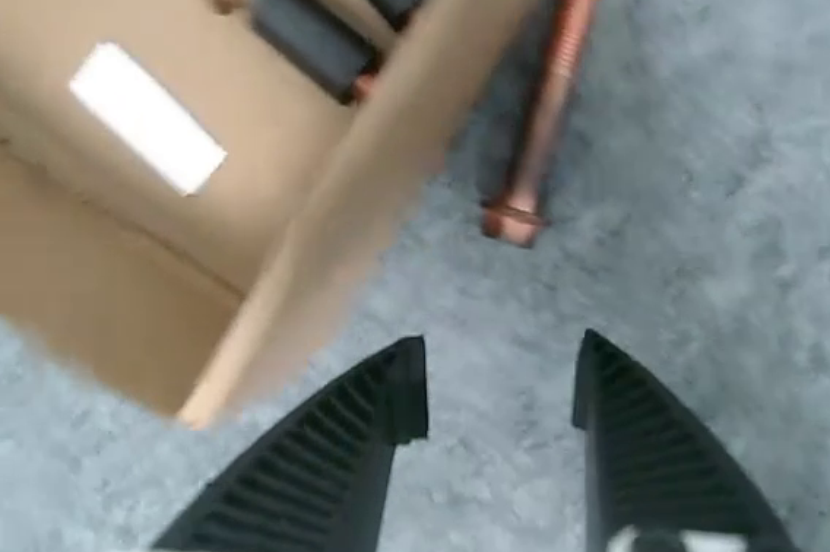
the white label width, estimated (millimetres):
21
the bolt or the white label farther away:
white label
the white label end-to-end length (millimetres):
51
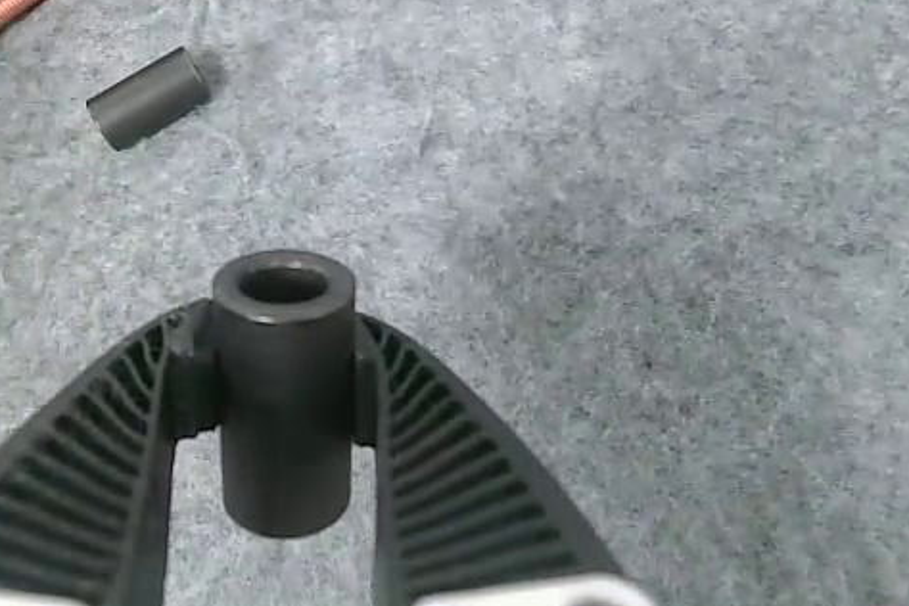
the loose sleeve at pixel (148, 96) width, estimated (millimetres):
19
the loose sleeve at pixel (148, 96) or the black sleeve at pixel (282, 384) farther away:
loose sleeve
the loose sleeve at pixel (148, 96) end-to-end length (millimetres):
34
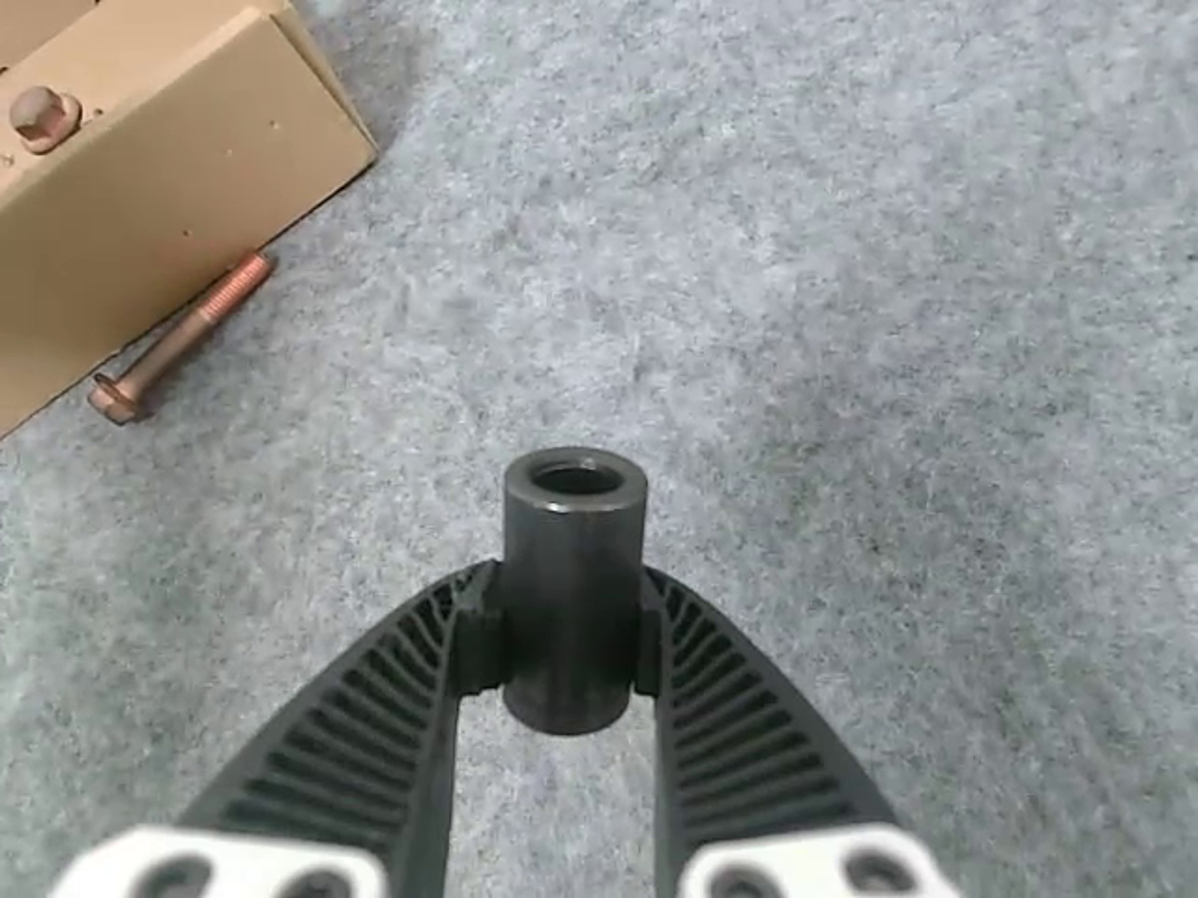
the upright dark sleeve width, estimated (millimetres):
20
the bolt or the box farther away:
bolt
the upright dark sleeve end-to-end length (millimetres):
43
